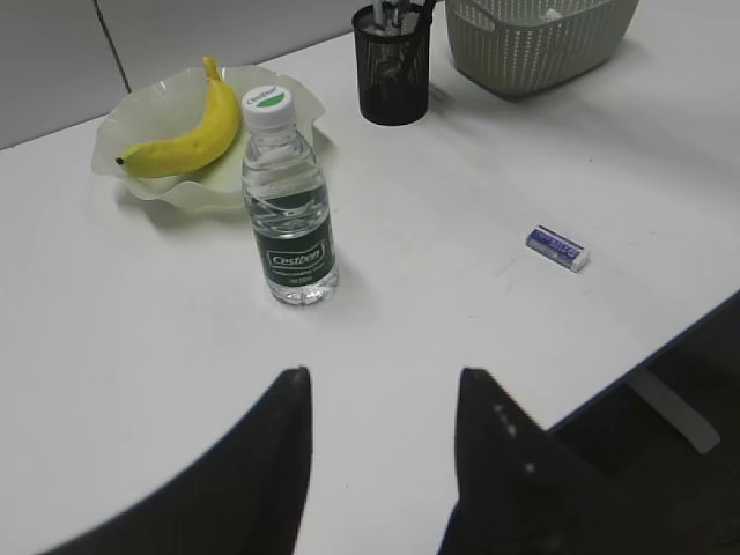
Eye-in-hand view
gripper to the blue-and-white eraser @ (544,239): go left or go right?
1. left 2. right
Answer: 2.
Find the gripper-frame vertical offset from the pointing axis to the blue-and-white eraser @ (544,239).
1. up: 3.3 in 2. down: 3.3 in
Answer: 2.
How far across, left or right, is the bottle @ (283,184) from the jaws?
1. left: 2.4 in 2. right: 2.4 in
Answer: 1.
